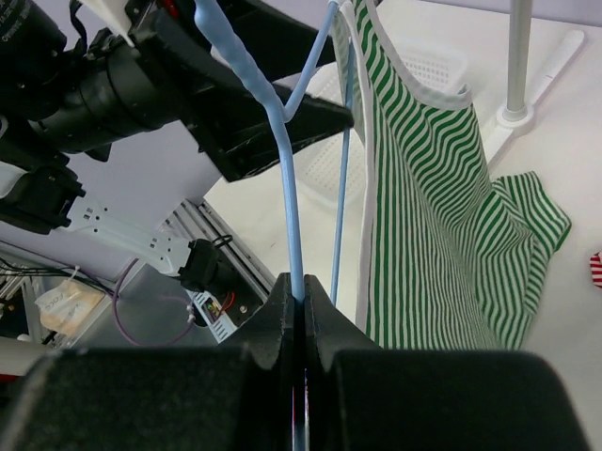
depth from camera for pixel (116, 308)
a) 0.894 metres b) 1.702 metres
a
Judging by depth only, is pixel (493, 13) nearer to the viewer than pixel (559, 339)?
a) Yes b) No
b
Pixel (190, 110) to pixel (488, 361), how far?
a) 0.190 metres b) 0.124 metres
a
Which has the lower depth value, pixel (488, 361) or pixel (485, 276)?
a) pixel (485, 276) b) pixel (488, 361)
b
